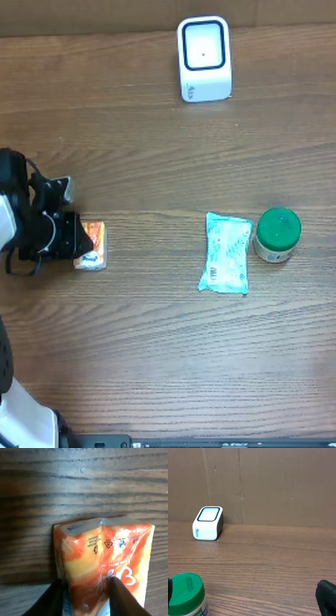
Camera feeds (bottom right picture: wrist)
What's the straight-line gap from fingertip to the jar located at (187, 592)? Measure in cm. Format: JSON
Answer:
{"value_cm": 16.3}
